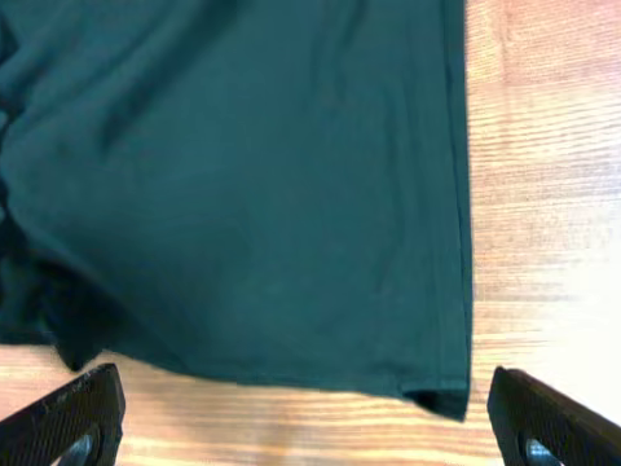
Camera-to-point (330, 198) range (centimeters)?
Around 30.4 cm.
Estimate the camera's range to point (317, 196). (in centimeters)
Around 30.6 cm.
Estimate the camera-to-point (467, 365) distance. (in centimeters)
Around 30.9 cm.
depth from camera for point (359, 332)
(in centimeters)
Around 32.5 cm.
